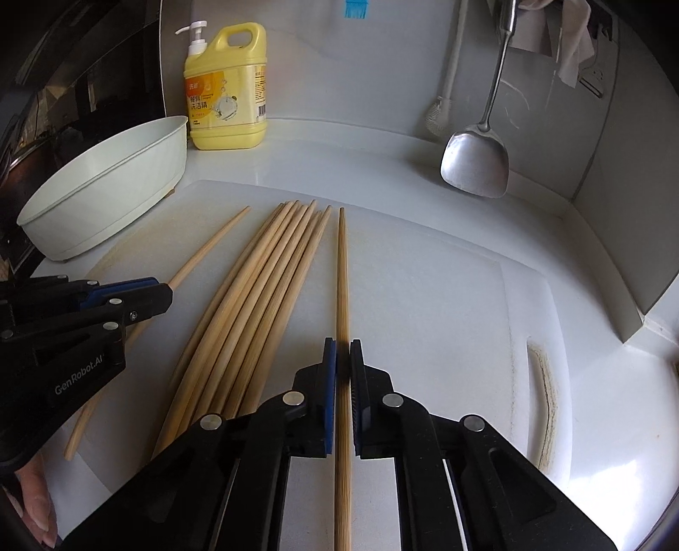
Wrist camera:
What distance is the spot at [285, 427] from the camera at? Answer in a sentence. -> Relative to the camera, the spot at [285, 427] sits at a depth of 6.5 centimetres.
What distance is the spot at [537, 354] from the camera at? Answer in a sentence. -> Relative to the camera, the spot at [537, 354] sits at a depth of 14.1 centimetres.
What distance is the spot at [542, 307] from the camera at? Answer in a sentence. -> Relative to the camera, the spot at [542, 307] sits at a depth of 17.0 centimetres.
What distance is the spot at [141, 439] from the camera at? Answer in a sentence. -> Relative to the camera, the spot at [141, 439] sits at a depth of 8.3 centimetres.
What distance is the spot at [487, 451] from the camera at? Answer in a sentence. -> Relative to the camera, the spot at [487, 451] sits at a depth of 5.1 centimetres.
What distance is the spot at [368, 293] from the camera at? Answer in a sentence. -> Relative to the camera, the spot at [368, 293] sits at a depth of 16.1 centimetres.
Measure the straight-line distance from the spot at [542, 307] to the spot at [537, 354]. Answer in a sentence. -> The vector from the spot at [542, 307] to the spot at [537, 354] has a length of 5.1 centimetres.
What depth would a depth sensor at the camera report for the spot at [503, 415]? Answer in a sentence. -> The spot at [503, 415] sits 11.3 centimetres from the camera.
